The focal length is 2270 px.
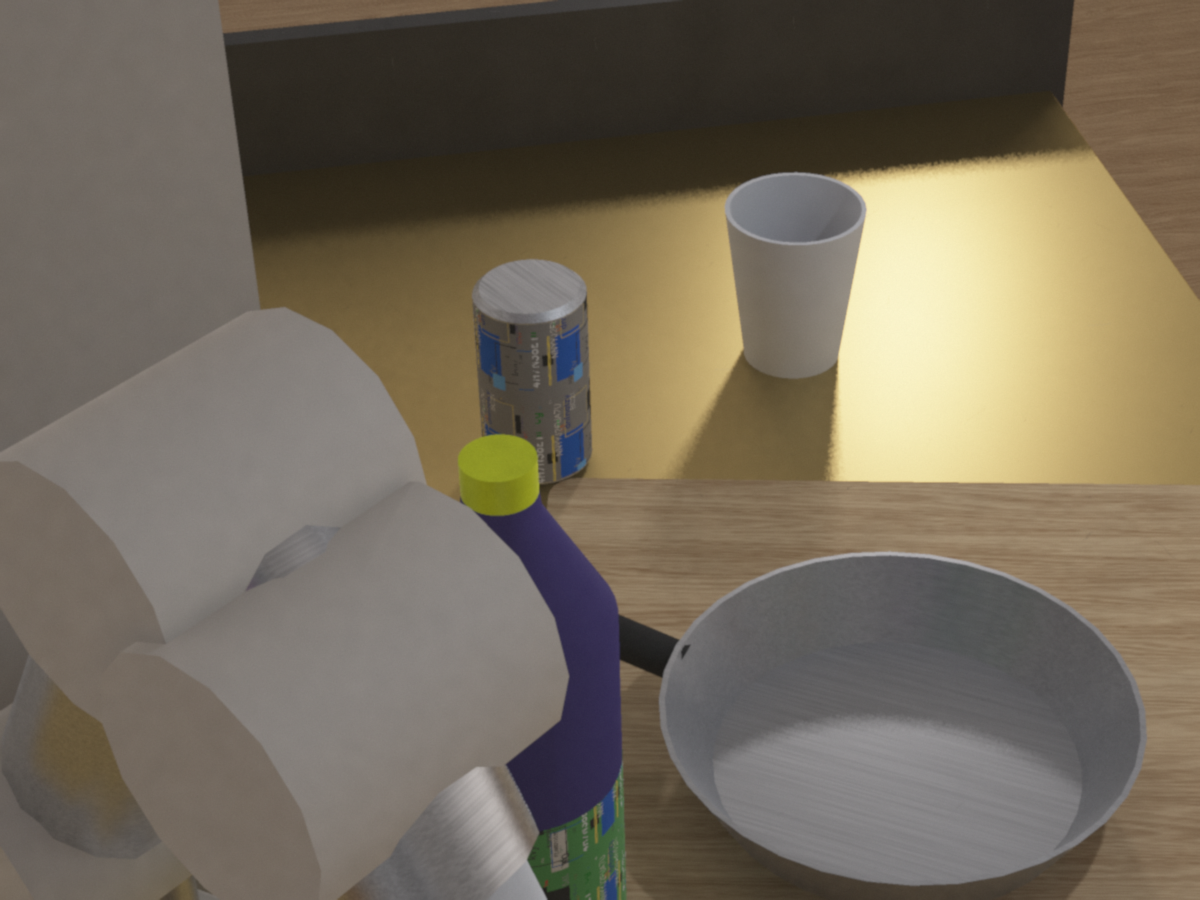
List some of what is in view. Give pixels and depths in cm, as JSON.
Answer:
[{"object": "cup", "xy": [791, 276], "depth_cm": 137.9}]

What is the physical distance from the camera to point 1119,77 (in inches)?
139.46

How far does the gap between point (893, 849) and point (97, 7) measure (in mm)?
557

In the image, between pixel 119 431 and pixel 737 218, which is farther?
pixel 737 218

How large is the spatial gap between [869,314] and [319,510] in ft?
2.702

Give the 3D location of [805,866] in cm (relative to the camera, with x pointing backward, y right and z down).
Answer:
(-104.5, 9.5, 19.2)

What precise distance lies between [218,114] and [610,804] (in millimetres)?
320

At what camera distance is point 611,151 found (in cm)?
167.7

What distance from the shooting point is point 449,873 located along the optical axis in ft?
2.341

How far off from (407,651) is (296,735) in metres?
0.047

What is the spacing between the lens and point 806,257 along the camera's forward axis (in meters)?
1.369

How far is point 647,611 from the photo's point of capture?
1258 mm

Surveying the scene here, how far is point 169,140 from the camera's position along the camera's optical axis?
86.5cm

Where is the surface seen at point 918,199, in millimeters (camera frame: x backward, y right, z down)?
(-1610, 226, -178)

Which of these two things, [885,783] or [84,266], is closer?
[84,266]

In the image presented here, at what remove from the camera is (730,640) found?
1.195m

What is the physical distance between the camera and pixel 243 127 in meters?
1.639

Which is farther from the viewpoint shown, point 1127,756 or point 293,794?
point 1127,756
